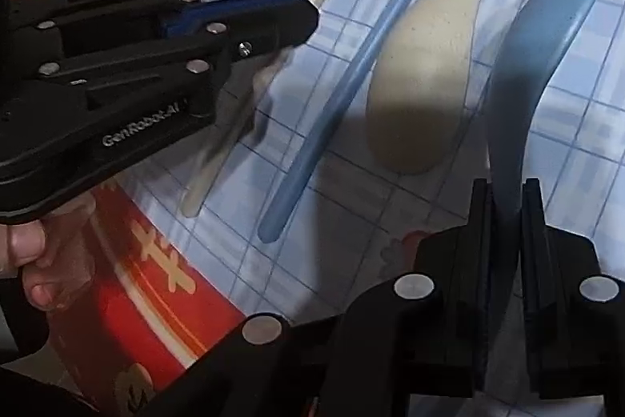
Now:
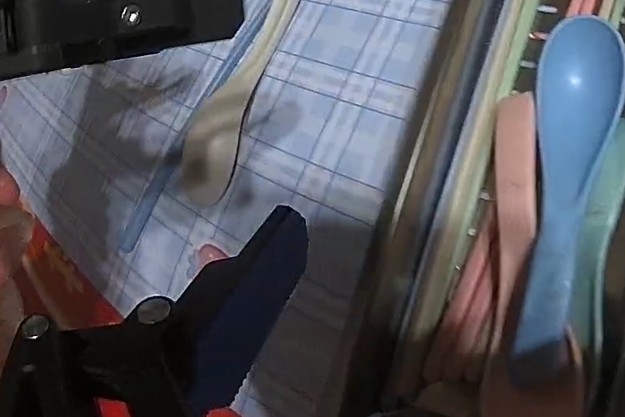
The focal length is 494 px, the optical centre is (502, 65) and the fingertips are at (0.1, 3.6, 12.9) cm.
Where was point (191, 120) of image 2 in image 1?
[375, 41]
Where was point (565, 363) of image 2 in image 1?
out of view
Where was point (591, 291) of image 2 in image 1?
out of view
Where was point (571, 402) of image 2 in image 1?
out of view
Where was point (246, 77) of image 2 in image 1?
out of view
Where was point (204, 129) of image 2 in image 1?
[405, 54]
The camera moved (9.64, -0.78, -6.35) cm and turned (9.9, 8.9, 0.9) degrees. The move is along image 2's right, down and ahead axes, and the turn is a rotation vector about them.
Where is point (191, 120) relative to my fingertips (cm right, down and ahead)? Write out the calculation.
Same point in image 1: (375, 41)
Lens distortion: too large to triangulate
Estimated depth ~ 23.7 cm
Right of the camera ~ -17.5 cm
Down from the camera ~ 3.1 cm
Offset = (right, down, depth) - fingertips = (-17.5, 3.1, 23.7) - (0.1, 3.6, 12.9) = (-17.6, -0.5, 10.8) cm
Would closing now pinch that exact spot? no
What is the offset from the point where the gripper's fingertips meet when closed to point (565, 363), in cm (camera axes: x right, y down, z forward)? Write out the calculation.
Same point in image 1: out of view, so can't triangulate
Estimated depth ~ 13.9 cm
Right of the camera ~ 2.0 cm
Down from the camera ~ 9.7 cm
Offset = (right, down, depth) - fingertips = (2.0, 9.7, 13.9) - (0.1, 3.6, 12.9) = (1.9, 6.1, 1.0) cm
Would closing now pinch that exact spot? no
